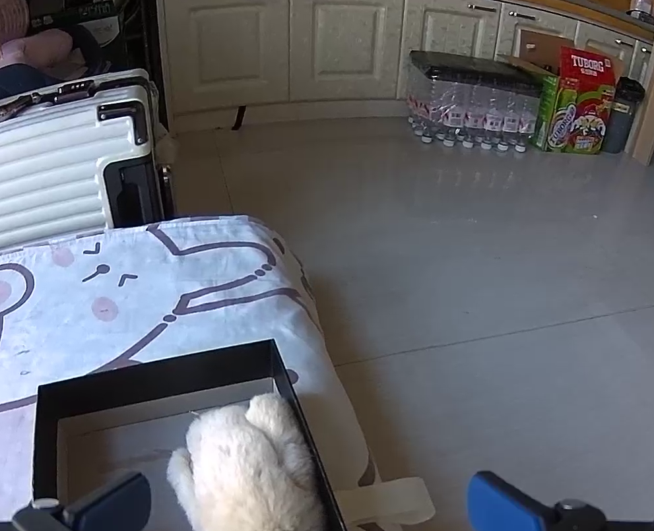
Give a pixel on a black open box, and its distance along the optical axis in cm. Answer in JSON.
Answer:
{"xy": [46, 425], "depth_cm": 31.8}

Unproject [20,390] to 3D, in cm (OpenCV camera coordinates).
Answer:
(-30.4, 11.2, 40.7)

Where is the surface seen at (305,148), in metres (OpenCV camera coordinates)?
(-0.058, -0.323, 1.329)

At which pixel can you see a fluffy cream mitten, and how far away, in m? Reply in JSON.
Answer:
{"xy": [251, 478], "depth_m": 0.275}

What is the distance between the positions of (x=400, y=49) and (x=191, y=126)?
2.238 ft

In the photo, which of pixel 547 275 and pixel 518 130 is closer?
pixel 547 275

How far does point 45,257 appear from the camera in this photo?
577mm

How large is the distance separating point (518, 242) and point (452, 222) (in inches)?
5.89

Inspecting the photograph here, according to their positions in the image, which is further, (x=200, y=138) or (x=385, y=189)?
(x=200, y=138)

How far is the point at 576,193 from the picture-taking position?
125.5 centimetres

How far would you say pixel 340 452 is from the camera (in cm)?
39.1

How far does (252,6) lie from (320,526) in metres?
1.35

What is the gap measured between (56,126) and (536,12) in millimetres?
1571

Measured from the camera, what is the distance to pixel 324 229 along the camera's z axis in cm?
99.3

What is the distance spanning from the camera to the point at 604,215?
1176 millimetres

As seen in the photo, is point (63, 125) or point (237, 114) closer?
point (63, 125)

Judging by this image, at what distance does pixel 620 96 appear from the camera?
1449mm

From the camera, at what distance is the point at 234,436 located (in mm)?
308

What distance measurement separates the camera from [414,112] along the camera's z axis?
1.45 metres

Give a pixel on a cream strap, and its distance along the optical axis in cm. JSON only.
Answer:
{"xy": [392, 501], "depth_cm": 35.3}

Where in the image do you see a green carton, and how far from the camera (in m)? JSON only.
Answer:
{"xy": [577, 102], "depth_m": 1.403}
